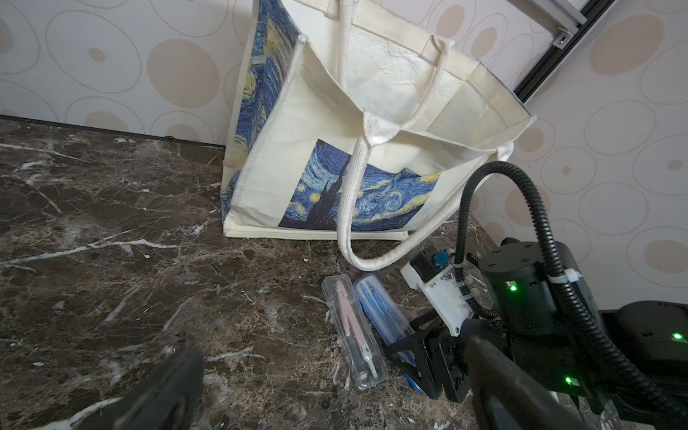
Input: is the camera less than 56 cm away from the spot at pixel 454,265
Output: yes
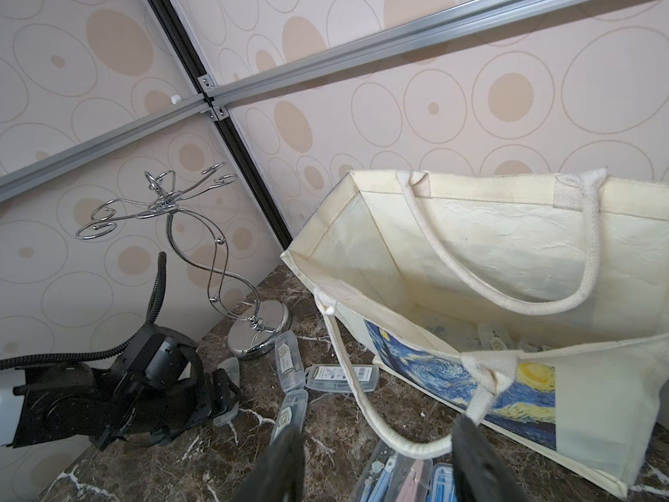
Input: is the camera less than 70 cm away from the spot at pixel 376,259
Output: yes
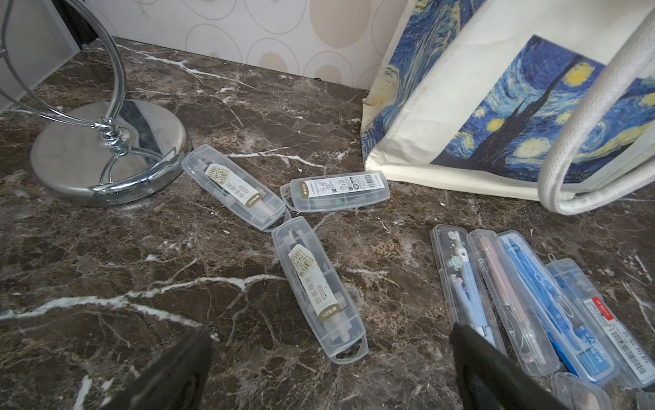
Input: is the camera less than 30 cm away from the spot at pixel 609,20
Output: yes
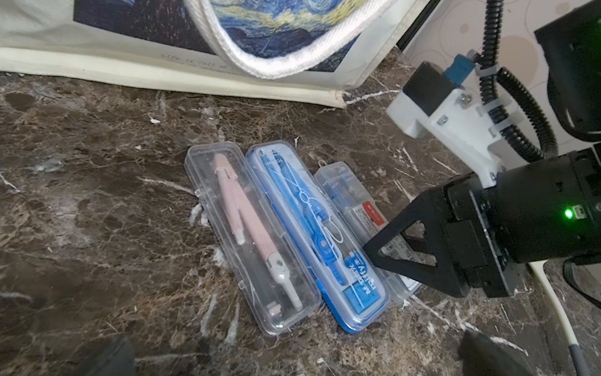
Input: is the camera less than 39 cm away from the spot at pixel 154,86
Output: yes
